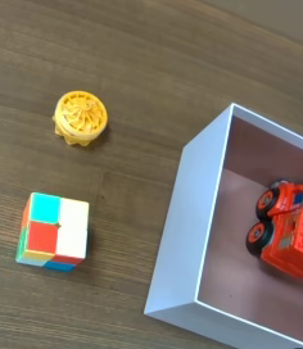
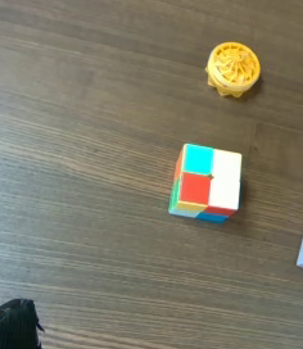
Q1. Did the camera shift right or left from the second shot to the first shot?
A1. Right

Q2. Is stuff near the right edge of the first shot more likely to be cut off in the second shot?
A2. Yes

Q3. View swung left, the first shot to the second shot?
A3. Yes

